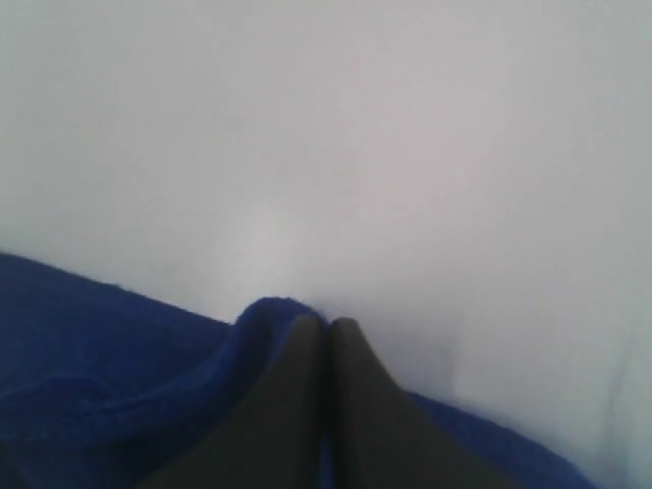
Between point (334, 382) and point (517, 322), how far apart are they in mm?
63

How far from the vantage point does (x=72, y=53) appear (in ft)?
0.709

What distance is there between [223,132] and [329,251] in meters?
0.060

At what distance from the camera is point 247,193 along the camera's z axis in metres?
0.171

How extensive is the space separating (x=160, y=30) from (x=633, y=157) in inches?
6.72

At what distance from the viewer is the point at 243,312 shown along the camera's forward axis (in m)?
0.161

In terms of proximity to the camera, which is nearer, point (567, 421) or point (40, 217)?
point (567, 421)

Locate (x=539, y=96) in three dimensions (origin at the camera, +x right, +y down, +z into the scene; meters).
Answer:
(0.060, -0.035, 0.141)

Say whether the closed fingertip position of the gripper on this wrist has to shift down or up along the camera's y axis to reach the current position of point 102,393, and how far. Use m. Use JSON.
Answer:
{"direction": "down", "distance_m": 0.024}

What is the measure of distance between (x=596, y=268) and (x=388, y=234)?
5.5cm

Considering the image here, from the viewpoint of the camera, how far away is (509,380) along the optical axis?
5.20 inches

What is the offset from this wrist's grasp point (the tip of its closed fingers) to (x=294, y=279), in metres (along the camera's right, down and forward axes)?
(-0.009, -0.014, 0.039)

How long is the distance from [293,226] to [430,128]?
0.052 m

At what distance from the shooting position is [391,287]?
14.8 centimetres

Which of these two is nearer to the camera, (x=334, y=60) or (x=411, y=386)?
(x=411, y=386)

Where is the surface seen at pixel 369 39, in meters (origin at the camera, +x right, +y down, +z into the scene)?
(0.014, -0.060, 0.164)

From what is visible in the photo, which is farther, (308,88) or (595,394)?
(308,88)

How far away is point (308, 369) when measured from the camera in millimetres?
90

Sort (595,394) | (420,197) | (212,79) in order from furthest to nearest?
1. (212,79)
2. (420,197)
3. (595,394)

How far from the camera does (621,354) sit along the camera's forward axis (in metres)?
0.124

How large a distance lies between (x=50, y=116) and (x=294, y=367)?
0.180 m

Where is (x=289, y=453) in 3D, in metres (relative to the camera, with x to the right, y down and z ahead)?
(-0.005, 0.030, 0.065)

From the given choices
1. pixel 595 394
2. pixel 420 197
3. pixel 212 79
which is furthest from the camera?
pixel 212 79

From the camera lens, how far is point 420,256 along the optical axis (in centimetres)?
14.6

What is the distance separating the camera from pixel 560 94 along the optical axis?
0.456 ft

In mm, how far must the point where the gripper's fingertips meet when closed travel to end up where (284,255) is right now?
49

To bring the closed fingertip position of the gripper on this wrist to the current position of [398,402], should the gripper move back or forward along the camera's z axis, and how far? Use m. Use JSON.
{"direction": "back", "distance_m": 0.039}
